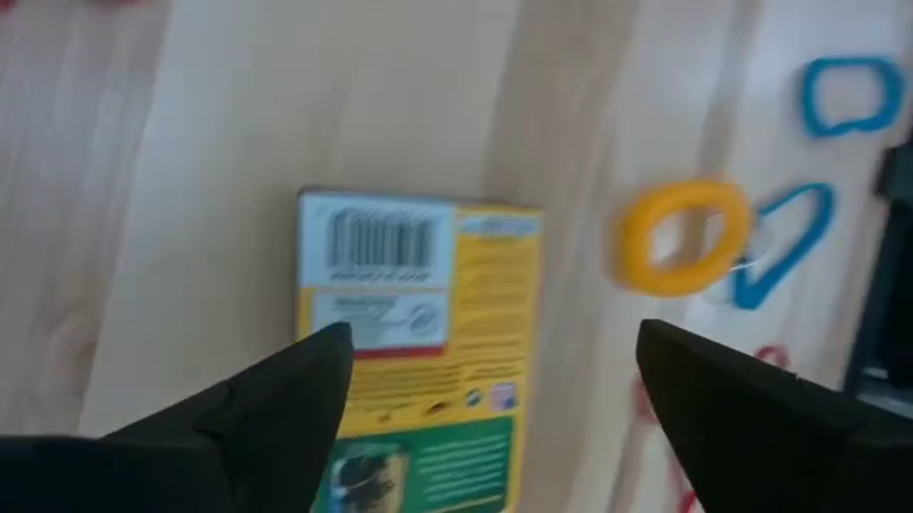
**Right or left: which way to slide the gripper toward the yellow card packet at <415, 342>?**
Left.

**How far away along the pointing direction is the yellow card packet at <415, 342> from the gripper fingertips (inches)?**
About 0.6 inches.

